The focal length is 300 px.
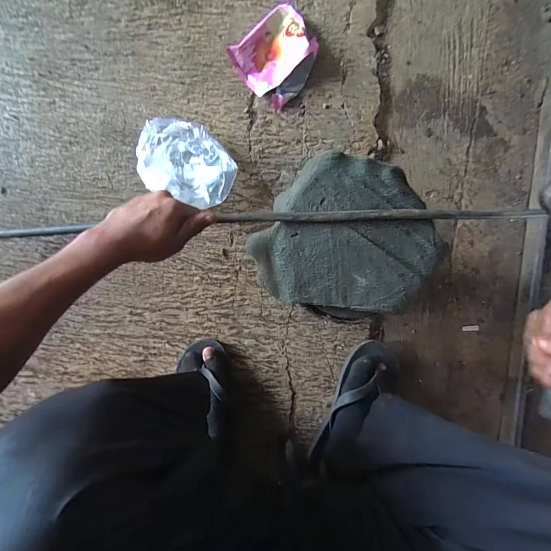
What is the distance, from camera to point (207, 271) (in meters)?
0.584

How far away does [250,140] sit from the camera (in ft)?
1.954

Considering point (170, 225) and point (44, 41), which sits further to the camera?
point (44, 41)

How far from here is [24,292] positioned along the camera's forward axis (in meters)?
0.259

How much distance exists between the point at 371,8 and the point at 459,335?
667 mm

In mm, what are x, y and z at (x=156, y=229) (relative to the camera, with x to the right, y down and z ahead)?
(-137, -52, 335)

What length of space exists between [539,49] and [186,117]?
0.720 m

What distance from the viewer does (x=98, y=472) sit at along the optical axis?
156mm

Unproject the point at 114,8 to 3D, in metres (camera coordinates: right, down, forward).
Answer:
(-0.327, -0.539, 0.602)

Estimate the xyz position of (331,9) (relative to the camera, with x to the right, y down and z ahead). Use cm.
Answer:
(10.8, -52.6, 61.4)

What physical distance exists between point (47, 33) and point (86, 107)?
0.176 meters

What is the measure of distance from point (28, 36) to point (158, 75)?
0.943 ft

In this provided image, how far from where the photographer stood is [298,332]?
58.0 centimetres

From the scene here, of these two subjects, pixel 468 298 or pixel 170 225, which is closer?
pixel 170 225

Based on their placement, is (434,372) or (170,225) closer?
(170,225)

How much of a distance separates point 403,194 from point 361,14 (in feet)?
1.522

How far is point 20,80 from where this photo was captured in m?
0.595

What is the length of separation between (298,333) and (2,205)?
0.653 m

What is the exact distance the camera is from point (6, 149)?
587 millimetres

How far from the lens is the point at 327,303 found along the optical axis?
37.9 cm

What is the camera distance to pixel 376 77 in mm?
608
